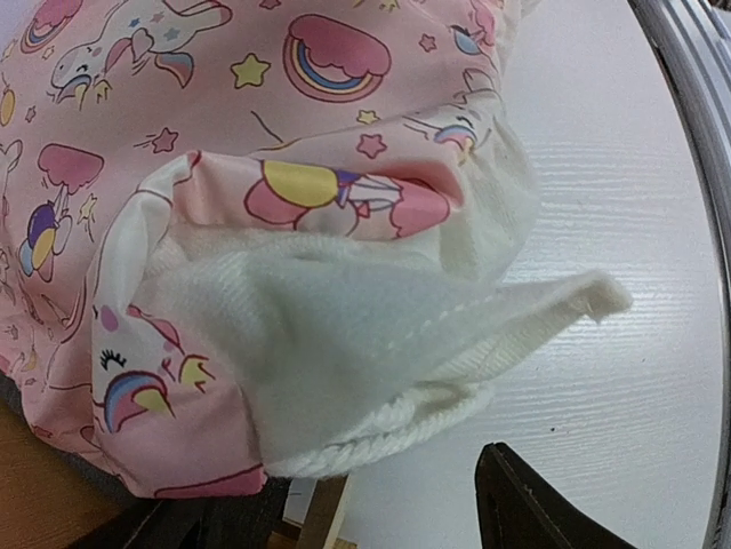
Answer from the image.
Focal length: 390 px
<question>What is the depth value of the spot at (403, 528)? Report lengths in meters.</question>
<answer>Estimated at 0.192 m.</answer>
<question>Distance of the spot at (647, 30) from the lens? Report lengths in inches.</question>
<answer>The spot at (647, 30) sits about 9.2 in away.</answer>
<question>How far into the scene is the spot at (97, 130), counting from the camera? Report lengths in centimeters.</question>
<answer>That's 10.0 cm.</answer>
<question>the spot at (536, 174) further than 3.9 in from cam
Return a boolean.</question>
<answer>True</answer>
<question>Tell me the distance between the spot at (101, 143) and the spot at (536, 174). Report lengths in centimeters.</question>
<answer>Roughly 23.2 cm in a straight line.</answer>
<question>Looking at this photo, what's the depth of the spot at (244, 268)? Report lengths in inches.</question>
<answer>2.7 in or so.</answer>
